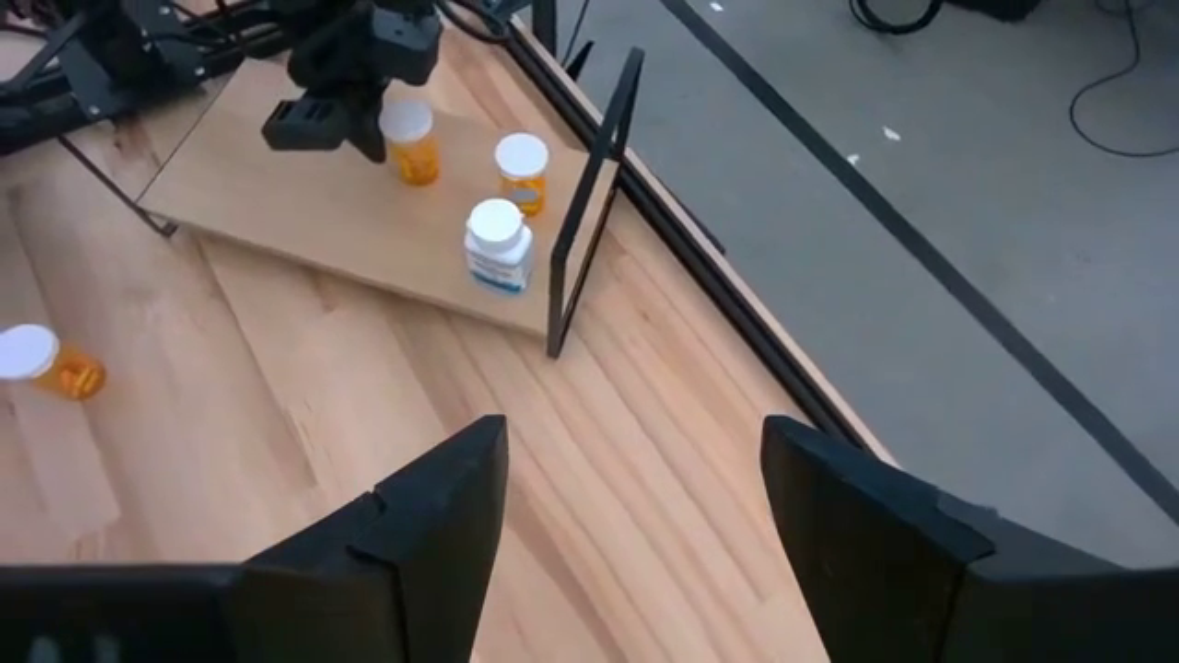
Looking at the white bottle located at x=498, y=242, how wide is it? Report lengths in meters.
Best guess: 0.052 m.
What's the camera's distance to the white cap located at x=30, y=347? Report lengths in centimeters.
45.6 cm from the camera.
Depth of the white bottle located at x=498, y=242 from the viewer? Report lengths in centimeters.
45.1 cm or so.
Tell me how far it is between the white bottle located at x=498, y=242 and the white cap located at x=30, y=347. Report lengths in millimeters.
approx 370 mm
